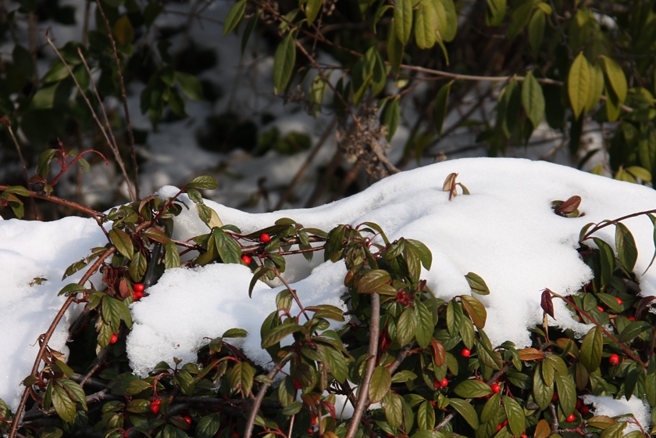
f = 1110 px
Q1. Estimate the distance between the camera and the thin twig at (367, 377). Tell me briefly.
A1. Approximately 603 mm.

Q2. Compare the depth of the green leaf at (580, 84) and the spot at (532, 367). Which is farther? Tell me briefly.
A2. Probably the green leaf at (580, 84).

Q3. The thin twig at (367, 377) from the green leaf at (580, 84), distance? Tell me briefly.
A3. Straight line: 503 mm.

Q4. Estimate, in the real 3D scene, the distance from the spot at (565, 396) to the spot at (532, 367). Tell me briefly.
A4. Looks like 29 mm.

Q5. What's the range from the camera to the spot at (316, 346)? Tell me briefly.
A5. Approximately 584 mm.

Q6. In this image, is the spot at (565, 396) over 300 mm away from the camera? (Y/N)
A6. Y.

